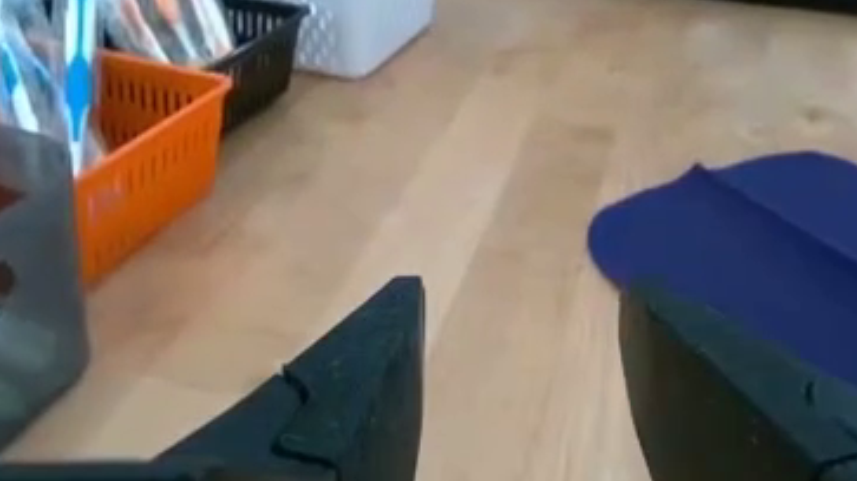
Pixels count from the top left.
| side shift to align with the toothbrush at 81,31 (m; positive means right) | -0.192 |
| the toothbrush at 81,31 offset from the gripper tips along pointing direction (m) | 0.278 |
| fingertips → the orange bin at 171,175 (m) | 0.264 |
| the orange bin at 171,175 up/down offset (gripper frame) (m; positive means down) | 0.063 |
